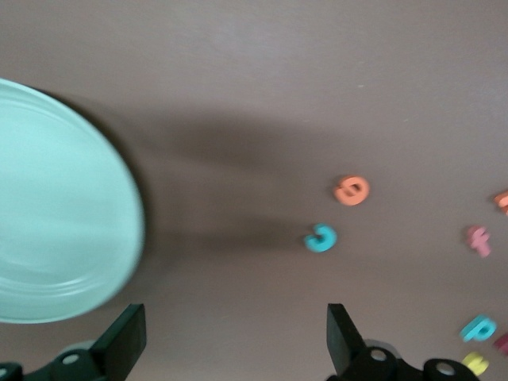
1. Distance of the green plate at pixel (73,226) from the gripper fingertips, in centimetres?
17.2
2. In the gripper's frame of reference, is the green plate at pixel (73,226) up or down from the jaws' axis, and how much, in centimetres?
up: 2.7
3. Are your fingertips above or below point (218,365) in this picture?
above
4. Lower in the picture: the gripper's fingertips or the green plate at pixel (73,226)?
the gripper's fingertips
